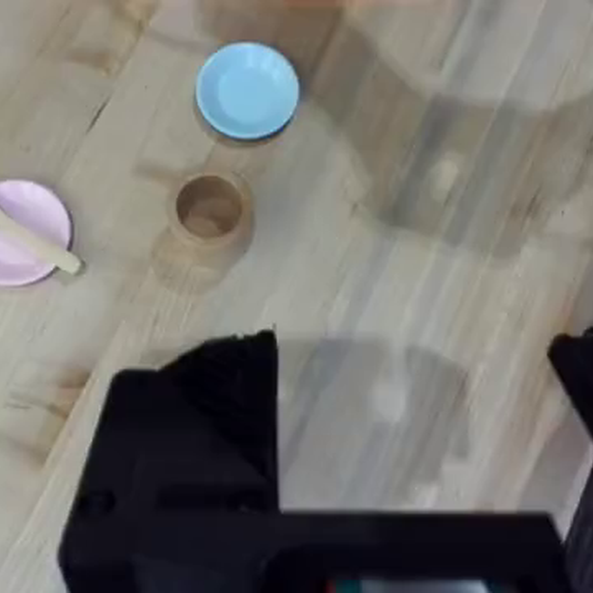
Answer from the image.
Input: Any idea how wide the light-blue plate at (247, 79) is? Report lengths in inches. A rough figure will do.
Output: 3 in
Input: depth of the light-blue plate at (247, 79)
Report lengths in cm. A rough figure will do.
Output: 47 cm
